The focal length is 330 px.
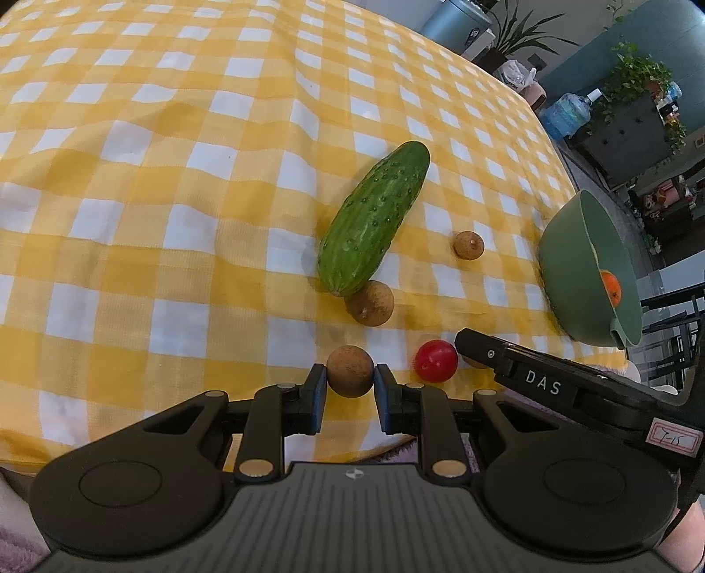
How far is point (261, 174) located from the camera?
197mm

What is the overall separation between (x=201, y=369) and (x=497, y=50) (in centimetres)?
225.6

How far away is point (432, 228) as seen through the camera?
0.262 meters

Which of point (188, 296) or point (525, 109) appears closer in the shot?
point (188, 296)

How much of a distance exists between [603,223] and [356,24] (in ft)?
1.456

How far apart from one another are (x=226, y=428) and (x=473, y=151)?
38.1 cm

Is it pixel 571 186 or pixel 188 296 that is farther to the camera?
pixel 571 186

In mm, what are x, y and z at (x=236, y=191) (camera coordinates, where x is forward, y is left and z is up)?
(188, 72, 64)

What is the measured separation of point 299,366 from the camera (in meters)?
0.176

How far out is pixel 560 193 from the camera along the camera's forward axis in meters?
0.464

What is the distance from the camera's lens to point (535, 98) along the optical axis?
5.522 feet

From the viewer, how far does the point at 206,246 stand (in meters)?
0.170

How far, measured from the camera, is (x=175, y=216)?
16.5 centimetres

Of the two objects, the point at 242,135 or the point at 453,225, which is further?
the point at 453,225

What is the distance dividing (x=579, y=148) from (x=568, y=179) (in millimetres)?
2528

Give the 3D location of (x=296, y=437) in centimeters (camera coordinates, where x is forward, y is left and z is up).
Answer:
(16.4, 3.1, -7.7)

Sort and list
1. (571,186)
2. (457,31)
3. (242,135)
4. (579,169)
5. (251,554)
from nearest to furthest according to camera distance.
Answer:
(251,554) → (242,135) → (571,186) → (457,31) → (579,169)

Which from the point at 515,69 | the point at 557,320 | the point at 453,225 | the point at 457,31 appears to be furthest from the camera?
the point at 515,69

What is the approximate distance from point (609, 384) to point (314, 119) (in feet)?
0.863

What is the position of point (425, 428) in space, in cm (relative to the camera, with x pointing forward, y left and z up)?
(7.7, -1.8, -3.3)

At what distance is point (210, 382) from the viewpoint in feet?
0.496

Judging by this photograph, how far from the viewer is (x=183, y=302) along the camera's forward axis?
0.156 m

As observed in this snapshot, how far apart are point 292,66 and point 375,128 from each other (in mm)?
97
